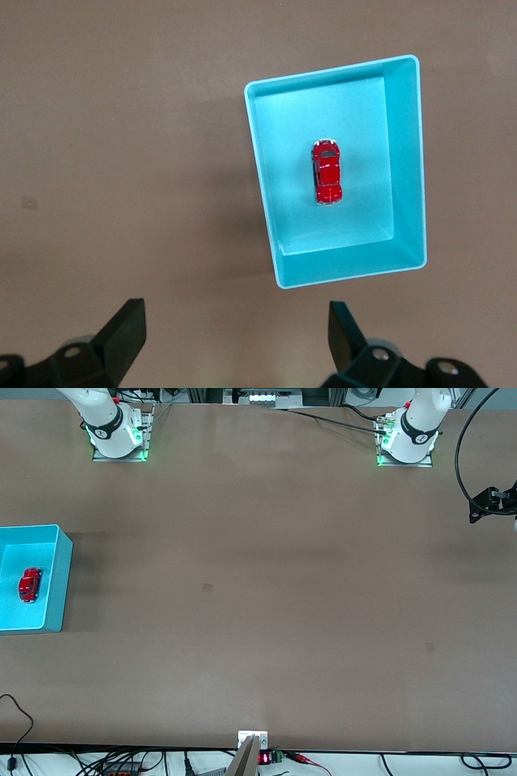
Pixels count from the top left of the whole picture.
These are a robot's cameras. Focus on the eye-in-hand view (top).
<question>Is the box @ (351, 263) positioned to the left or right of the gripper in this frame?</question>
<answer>right</answer>
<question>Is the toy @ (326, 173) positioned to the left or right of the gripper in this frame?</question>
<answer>right</answer>
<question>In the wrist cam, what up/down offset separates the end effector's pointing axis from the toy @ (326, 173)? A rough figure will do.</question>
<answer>Move 54 millimeters up.</answer>
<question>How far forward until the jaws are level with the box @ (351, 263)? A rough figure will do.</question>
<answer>I'd say 358 millimeters.</answer>
